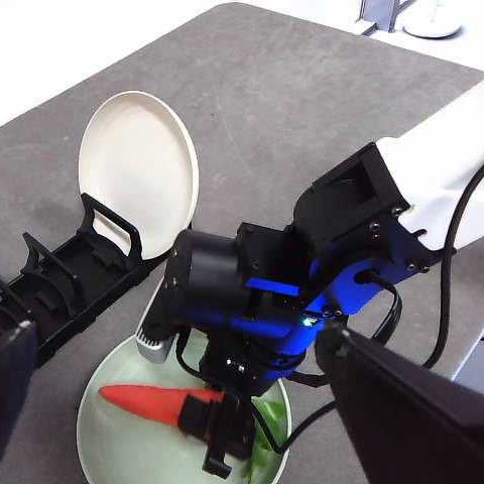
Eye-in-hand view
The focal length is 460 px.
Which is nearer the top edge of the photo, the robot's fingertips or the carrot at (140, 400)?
the robot's fingertips
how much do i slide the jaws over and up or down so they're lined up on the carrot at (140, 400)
left 3.6 centimeters, down 22.8 centimeters
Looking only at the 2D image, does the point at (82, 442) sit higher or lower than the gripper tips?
lower
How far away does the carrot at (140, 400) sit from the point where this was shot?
44.4 centimeters
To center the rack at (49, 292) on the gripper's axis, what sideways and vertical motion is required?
left 15.1 centimeters, down 17.4 centimeters
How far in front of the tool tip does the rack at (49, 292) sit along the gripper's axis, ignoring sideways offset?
37.3 centimeters
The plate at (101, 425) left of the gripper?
yes
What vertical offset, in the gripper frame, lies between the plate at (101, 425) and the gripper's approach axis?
down 25.3 centimeters
